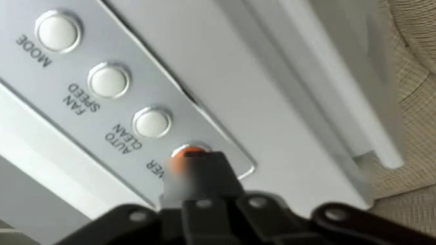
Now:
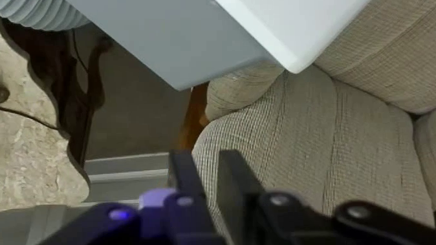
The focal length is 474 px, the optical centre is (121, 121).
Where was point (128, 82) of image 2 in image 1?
hidden
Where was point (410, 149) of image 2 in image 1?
hidden
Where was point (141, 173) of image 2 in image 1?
hidden
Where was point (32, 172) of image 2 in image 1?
out of view
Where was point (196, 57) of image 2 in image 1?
hidden
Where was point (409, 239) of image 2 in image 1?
on the gripper
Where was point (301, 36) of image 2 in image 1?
out of view
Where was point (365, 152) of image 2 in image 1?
out of view
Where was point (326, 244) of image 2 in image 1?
on the gripper
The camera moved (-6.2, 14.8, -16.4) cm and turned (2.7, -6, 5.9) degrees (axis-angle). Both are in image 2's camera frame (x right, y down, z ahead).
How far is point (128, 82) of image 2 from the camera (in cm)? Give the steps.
In image 1: hidden, so can't triangulate
Depth by eye ≈ 149.3 cm
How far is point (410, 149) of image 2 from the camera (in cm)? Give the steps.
In image 1: hidden, so can't triangulate
Depth by eye ≈ 92.3 cm
